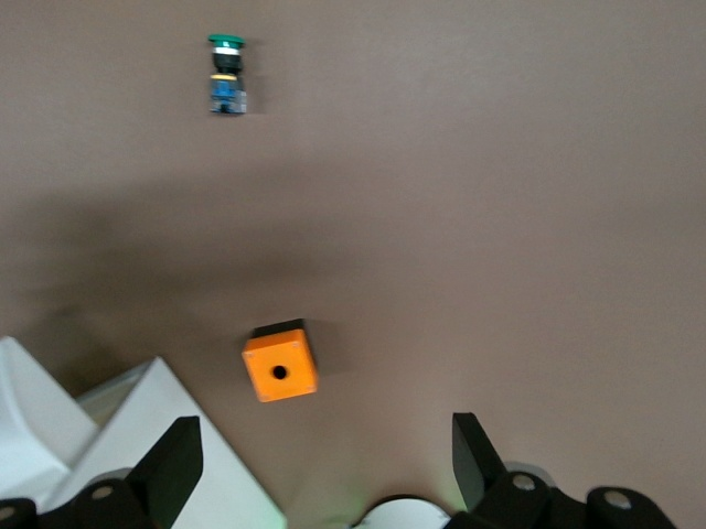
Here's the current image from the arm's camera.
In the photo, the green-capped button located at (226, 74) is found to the left of the gripper.
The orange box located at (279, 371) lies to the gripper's left.
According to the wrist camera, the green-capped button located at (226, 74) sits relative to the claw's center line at 23 cm up.
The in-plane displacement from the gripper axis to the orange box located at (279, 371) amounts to 8 cm left and 12 cm down.
